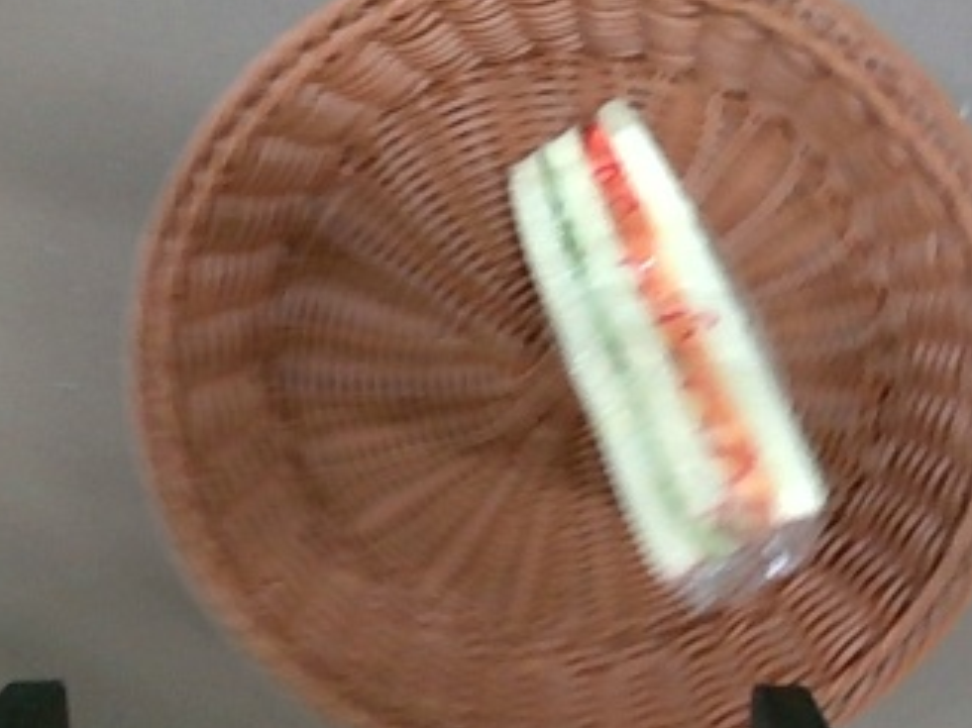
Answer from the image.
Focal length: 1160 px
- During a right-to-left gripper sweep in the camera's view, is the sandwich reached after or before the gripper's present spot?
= before
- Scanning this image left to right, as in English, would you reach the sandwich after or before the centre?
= after
